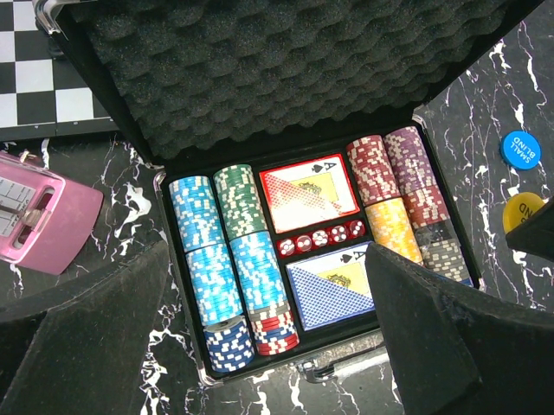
sideways move to the yellow button at (x=512, y=215) (mm):
216 right
TCP to the yellow button at (x=512, y=215) along tool axis (mm):
106
